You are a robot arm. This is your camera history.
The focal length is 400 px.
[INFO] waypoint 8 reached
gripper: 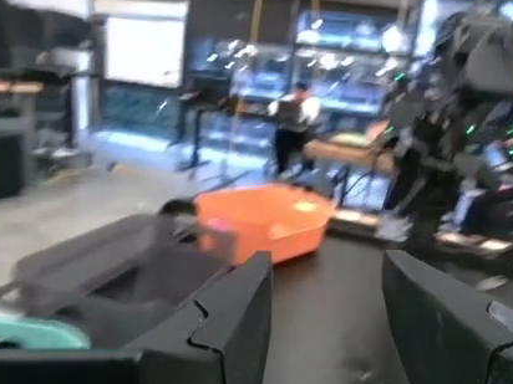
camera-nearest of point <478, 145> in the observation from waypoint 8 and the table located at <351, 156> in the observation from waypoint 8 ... point <478, 145> in the observation from waypoint 8
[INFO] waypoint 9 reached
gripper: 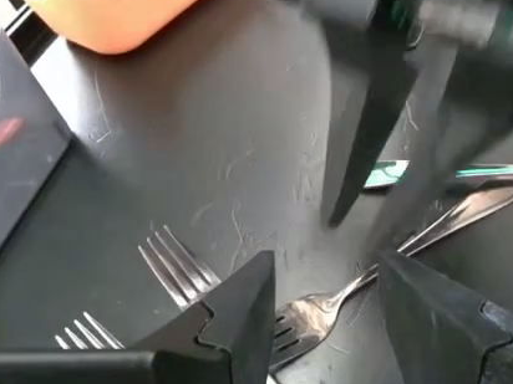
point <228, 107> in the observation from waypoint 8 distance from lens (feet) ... 13.9
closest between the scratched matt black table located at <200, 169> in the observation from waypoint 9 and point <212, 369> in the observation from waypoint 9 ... point <212, 369> in the observation from waypoint 9
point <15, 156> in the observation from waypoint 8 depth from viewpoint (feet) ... 10.4
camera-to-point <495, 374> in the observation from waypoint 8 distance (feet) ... 0.2
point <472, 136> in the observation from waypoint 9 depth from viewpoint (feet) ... 0.4
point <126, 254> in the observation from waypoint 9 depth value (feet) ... 0.8
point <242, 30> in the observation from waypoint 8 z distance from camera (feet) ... 14.5
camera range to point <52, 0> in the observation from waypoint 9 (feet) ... 1.0
